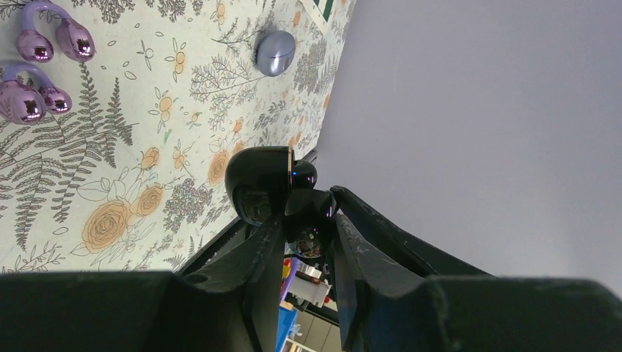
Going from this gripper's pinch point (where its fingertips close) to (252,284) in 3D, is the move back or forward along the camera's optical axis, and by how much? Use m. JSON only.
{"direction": "back", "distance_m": 0.081}

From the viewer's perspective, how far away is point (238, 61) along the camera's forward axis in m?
0.319

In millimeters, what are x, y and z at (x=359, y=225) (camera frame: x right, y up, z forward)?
(26, -26, 176)

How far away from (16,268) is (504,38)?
826 millimetres

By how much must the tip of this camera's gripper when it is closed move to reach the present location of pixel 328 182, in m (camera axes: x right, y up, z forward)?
(0.048, 0.008, 0.760)

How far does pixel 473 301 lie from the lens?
0.106ft

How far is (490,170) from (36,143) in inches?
33.01

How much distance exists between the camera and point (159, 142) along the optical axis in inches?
9.84

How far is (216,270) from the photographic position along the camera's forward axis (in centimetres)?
7.9

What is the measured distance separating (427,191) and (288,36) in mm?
613

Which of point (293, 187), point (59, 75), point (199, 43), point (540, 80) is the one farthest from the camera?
point (540, 80)

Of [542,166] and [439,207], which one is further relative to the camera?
[439,207]

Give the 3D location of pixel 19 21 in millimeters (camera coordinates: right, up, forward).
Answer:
(-127, 68, 136)

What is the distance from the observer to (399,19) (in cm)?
70.2

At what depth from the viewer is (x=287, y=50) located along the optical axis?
0.358 meters

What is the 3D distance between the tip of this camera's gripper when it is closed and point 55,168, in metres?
0.147

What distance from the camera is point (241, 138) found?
39.3 centimetres

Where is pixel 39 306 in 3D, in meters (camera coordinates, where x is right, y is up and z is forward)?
(-0.028, -0.013, 0.032)

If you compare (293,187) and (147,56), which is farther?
(147,56)

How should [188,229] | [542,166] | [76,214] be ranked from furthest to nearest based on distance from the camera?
1. [542,166]
2. [188,229]
3. [76,214]

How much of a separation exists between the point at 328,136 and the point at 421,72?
276 mm

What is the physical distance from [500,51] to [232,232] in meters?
0.664

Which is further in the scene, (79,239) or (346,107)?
(346,107)

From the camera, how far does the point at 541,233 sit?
788 millimetres

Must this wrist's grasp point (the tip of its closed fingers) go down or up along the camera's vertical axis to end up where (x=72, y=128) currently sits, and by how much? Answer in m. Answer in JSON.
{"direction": "up", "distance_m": 0.047}

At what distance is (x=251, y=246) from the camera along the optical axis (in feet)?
0.325

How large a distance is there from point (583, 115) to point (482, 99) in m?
0.204
